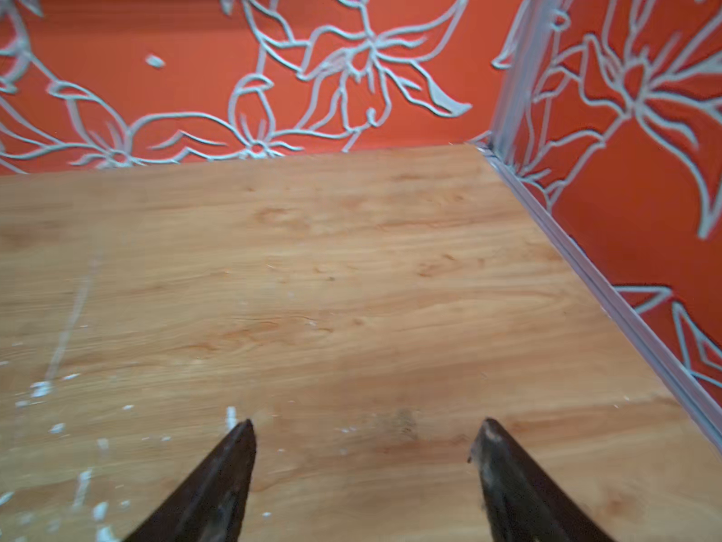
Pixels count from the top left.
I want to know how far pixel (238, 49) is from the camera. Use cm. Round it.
That's 45 centimeters.
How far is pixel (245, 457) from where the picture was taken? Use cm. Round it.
Maybe 9 centimeters.
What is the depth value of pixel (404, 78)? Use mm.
Close to 504 millimeters.
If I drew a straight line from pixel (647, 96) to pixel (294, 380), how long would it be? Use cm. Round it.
About 47 centimeters.
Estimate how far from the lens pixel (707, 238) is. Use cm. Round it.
I'd say 29 centimeters.
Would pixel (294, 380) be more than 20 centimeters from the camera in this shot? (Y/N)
Y
